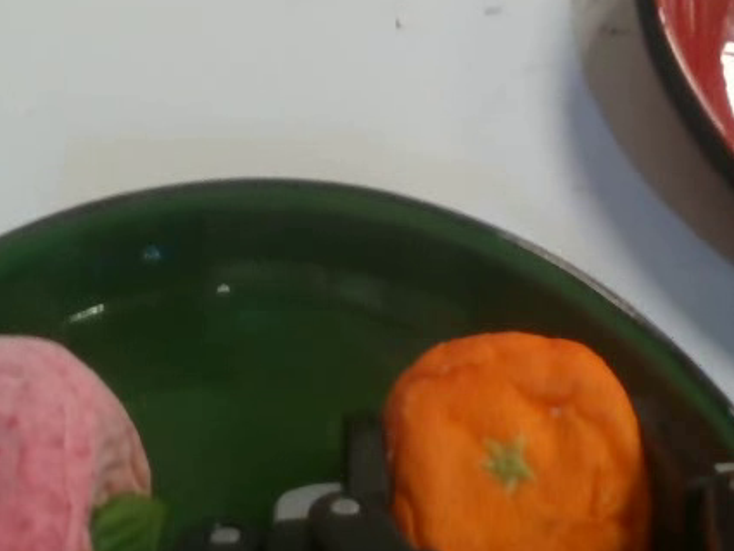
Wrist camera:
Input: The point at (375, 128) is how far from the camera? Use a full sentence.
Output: The photo places the point at (375, 128) at a depth of 0.295 metres.
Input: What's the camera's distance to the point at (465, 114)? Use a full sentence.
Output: The distance between the lens and the point at (465, 114) is 0.301 metres.
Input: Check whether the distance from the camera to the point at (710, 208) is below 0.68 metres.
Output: Yep.
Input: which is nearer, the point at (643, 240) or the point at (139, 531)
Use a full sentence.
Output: Weighing the point at (643, 240) against the point at (139, 531) for camera distance, the nearer is the point at (139, 531).
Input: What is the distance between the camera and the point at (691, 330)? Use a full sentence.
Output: Relative to the camera, the point at (691, 330) sits at a depth of 0.268 metres.
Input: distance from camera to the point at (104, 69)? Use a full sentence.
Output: The z-distance from the camera to the point at (104, 69) is 0.299 metres.
